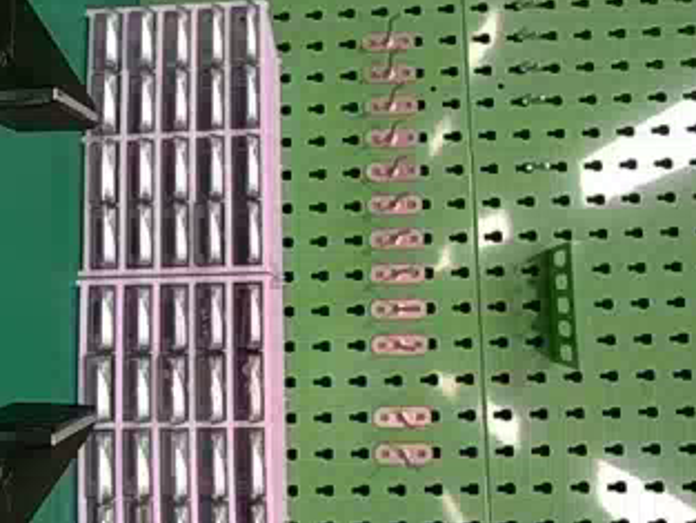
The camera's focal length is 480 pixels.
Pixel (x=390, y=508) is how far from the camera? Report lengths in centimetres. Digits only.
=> 65.8
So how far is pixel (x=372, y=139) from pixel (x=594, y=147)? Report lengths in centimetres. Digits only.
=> 32.0
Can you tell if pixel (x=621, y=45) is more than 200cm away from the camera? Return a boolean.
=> false
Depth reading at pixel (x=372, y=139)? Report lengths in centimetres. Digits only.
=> 71.1
